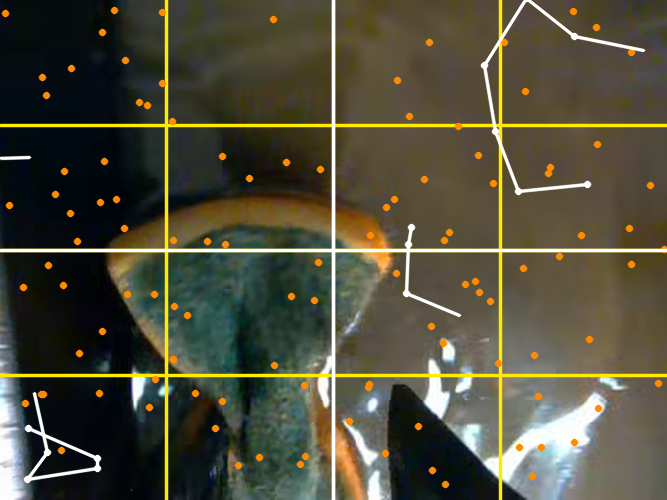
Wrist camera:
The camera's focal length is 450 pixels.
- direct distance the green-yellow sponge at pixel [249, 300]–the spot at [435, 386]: 2.5 inches.
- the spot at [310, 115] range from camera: 3.9 inches.
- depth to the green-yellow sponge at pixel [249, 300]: 3.6 inches.
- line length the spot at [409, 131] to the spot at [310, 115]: 0.9 inches.
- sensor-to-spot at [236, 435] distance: 3.7 inches.
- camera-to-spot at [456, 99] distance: 4.1 inches.
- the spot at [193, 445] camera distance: 2.7 inches.
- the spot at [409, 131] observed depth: 4.1 inches.
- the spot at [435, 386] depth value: 4.9 inches.
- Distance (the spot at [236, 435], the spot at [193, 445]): 1.1 inches.
